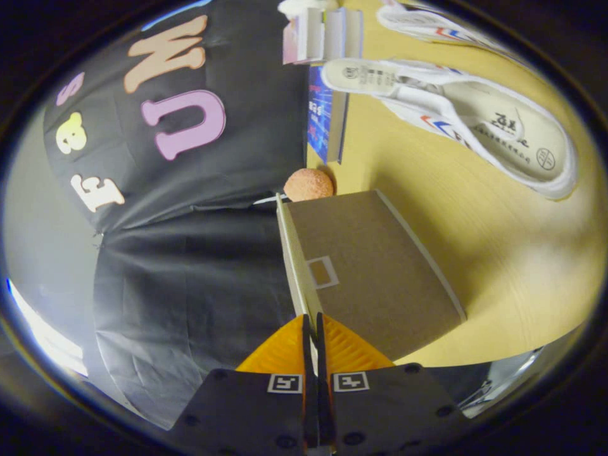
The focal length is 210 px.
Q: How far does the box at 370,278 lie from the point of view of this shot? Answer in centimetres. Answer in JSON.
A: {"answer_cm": 21}
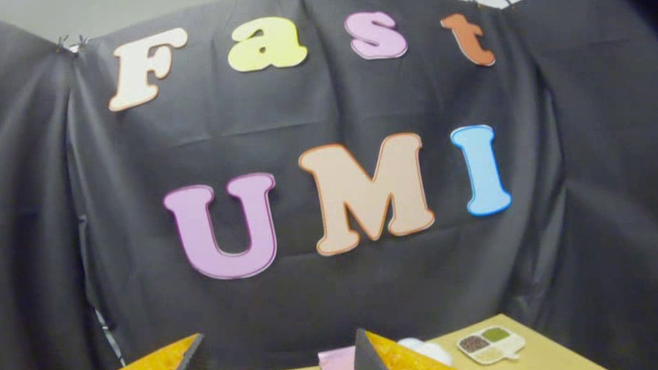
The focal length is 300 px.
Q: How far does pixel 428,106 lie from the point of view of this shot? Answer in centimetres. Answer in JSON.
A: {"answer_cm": 90}
